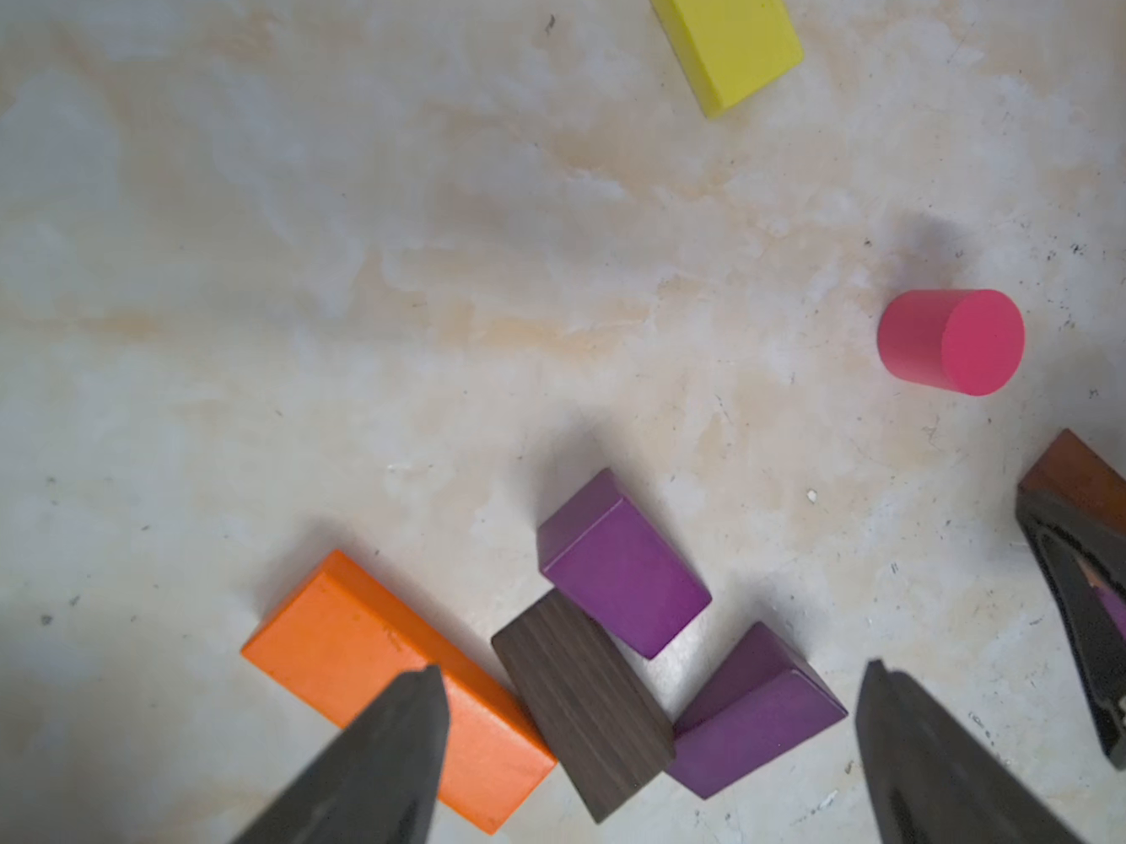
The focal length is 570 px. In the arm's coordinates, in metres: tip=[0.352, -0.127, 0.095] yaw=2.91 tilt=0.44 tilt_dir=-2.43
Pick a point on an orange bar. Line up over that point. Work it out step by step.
Orange bar: at (338, 642)
Spot straight below the gripper: (576, 540)
Gap right in the picture: about -0.063 m
Gap up in the picture: about -0.024 m
Picture right, in the arm's axes = (cos(yaw), sin(yaw)) = (cos(2.91), sin(2.91)) = (-0.973, 0.230)
Picture up, in the arm's axes = (-sin(yaw), cos(yaw)) = (-0.230, -0.973)
Move = gap right * picture right + gap up * picture up = -0.063 * (-0.973, 0.230) + (-0.024) * (-0.230, -0.973) = (0.067, 0.009) m
Target = tip + move = (0.352, -0.127) + (0.067, 0.009) = (0.419, -0.118) m
Distance to move = sqrt(0.067^2 + 0.009^2) = 0.068 m
Lined up to begin with (within 0.02 m)? 0.068 >= 0.02, so no
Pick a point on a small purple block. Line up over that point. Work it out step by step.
Small purple block: at (608, 557)
Spot straight below the gripper: (576, 540)
Gap right in the picture: about 0.009 m
Gap up in the picture: about -0.007 m
Picture right, in the arm's axes = (cos(yaw), sin(yaw)) = (cos(2.91), sin(2.91)) = (-0.973, 0.230)
Picture up, in the arm's axes = (-sin(yaw), cos(yaw)) = (-0.230, -0.973)
Move = gap right * picture right + gap up * picture up = 0.009 * (-0.973, 0.230) + (-0.007) * (-0.230, -0.973) = (-0.007, 0.009) m
Target = tip + move = (0.352, -0.127) + (-0.007, 0.009) = (0.345, -0.118) m
Distance to move = sqrt((-0.007)^2 + 0.009^2) = 0.011 m
Lined up to begin with (within 0.02 m)? 0.011 < 0.02, so yes
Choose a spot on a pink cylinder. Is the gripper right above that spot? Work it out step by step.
Pink cylinder: at (950, 335)
Spot straight below the gripper: (576, 540)
Gap right in the picture: about 0.109 m
Gap up in the picture: about 0.050 m
Picture right, in the arm's axes = (cos(yaw), sin(yaw)) = (cos(2.91), sin(2.91)) = (-0.973, 0.230)
Picture up, in the arm's axes = (-sin(yaw), cos(yaw)) = (-0.230, -0.973)
Move = gap right * picture right + gap up * picture up = 0.109 * (-0.973, 0.230) + 0.050 * (-0.230, -0.973) = (-0.118, -0.024) m
Target = tip + move = (0.352, -0.127) + (-0.118, -0.024) = (0.234, -0.151) m
Distance to move = sqrt((-0.118)^2 + (-0.024)^2) = 0.120 m
Lined up (within 0.02 m)? 0.120 >= 0.02, so no
